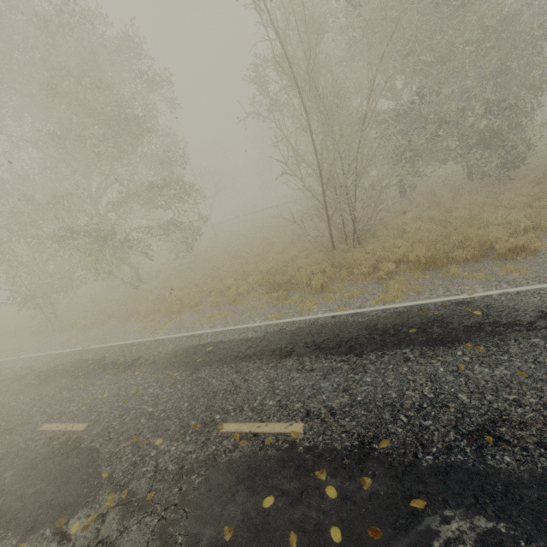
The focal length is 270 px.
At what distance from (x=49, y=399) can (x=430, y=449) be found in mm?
9300

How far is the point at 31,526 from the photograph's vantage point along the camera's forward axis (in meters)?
4.23

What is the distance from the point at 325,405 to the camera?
4617 mm

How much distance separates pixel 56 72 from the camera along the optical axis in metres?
11.6

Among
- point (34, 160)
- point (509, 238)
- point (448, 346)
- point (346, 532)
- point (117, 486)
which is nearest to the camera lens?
point (346, 532)

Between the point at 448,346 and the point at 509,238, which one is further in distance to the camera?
the point at 509,238

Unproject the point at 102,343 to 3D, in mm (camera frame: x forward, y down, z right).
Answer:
(11047, 2814, -6887)

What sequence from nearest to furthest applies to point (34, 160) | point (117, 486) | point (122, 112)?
point (117, 486)
point (122, 112)
point (34, 160)

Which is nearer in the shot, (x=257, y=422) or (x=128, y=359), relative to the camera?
(x=257, y=422)

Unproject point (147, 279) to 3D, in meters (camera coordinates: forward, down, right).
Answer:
(18.81, 0.44, -8.67)

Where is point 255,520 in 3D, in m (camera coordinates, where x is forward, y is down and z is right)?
(3.37, 3.04, -0.23)

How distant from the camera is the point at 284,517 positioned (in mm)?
3301

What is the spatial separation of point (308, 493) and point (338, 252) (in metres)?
9.73

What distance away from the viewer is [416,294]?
293 inches

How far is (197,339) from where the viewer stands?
846 cm

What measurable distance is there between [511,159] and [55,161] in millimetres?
24551

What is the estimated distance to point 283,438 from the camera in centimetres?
427

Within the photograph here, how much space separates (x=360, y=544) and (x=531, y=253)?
8.48 m

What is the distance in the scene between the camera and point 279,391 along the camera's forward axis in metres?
5.26

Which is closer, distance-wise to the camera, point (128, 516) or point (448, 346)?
point (128, 516)

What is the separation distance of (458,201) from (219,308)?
13.4 meters

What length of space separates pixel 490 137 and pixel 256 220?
22.3 metres

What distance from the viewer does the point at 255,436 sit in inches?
176
